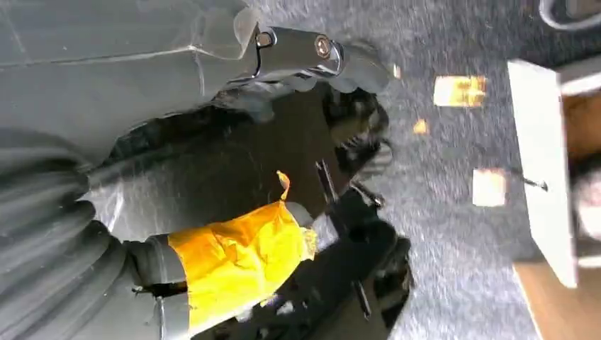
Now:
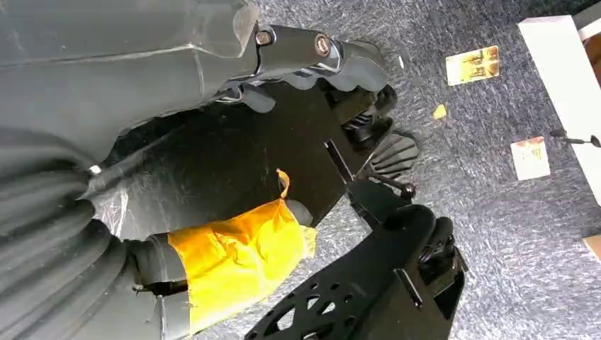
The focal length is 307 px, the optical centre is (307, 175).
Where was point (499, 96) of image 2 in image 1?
[475, 125]
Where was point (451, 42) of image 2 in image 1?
[445, 64]
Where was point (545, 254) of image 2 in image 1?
[478, 271]
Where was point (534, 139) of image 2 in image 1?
[494, 169]
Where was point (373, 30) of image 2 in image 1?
[376, 32]
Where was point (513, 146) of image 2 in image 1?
[475, 171]
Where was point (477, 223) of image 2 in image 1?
[428, 234]
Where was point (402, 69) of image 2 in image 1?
[394, 77]
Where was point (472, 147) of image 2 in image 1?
[440, 165]
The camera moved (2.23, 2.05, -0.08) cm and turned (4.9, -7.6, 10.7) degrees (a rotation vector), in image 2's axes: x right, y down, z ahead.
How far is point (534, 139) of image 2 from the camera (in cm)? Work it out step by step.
Match in image 1: (494, 169)
Lens distortion: small
With the camera's turn undone = (494, 169) rotated by (-4.9, 7.6, -10.7) degrees = (552, 154)
Parallax in x = 552 - 534 = 18 px
Pixels from centre = 552 - 307 = 245 px
Depth = (focal length * move right - pixels from centre * move ahead) / parallax = (307 * 2.23 - 245 * (-0.08)) / 18 = (684.61 - (-19.6)) / 18 = 704.21 / 18 = 39.1 cm
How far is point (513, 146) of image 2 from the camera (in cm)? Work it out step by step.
Match in image 1: (475, 171)
Lens distortion: small
With the camera's turn undone = (475, 171) rotated by (-4.9, 7.6, -10.7) degrees = (530, 160)
Parallax in x = 530 - 513 = 17 px
Pixels from centre = 530 - 307 = 223 px
Depth = (focal length * move right - pixels from centre * move ahead) / parallax = (307 * 2.23 - 223 * (-0.08)) / 17 = (684.61 - (-17.84)) / 17 = 702.45 / 17 = 41.3 cm
